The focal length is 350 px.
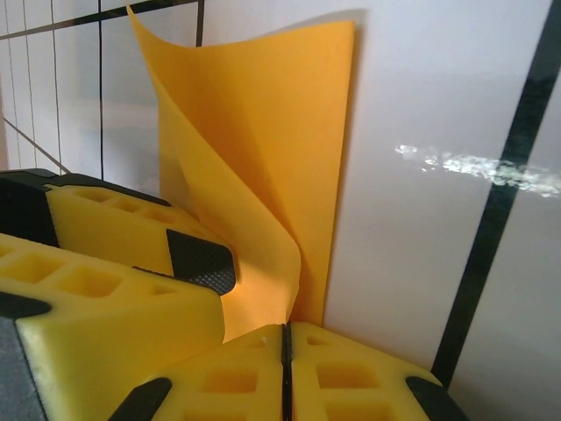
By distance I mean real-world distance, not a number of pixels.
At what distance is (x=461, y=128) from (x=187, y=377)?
67mm

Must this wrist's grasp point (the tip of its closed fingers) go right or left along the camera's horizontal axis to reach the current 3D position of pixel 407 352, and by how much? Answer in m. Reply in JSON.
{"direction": "right", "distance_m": 0.025}

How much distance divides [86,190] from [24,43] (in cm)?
30.2

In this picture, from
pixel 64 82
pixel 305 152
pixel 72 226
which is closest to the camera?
pixel 305 152

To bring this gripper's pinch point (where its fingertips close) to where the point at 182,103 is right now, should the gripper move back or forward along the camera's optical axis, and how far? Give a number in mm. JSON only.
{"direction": "forward", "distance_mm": 23}

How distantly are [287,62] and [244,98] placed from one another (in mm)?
18

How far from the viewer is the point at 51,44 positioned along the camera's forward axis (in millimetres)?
252

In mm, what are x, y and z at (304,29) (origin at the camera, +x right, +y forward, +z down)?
(6, 80, -43)

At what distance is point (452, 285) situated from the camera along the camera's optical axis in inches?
2.55

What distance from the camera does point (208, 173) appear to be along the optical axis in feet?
0.355

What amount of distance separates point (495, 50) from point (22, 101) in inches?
17.47

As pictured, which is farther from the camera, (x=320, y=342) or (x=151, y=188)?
(x=151, y=188)

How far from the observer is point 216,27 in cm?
10.8

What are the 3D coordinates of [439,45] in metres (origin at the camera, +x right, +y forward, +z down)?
(0.029, 0.062, -0.030)

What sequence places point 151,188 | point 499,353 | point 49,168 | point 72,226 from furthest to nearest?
point 49,168 → point 151,188 → point 72,226 → point 499,353

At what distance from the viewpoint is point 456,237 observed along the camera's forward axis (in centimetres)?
6.3

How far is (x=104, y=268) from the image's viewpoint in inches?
3.06

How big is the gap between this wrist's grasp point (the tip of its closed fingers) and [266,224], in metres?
0.032

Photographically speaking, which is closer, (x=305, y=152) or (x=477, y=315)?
(x=477, y=315)

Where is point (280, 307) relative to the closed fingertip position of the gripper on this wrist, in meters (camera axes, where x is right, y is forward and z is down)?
(-0.002, 0.006, -0.008)

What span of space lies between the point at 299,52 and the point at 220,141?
0.125ft

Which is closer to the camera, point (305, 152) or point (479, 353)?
point (479, 353)

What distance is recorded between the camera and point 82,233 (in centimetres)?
11.0

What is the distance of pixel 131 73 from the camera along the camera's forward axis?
15.7cm

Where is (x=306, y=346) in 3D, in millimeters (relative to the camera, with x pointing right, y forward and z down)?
(6, 75, 29)

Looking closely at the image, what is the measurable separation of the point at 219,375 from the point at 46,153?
1.039 ft

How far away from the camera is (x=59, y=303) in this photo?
0.207 feet
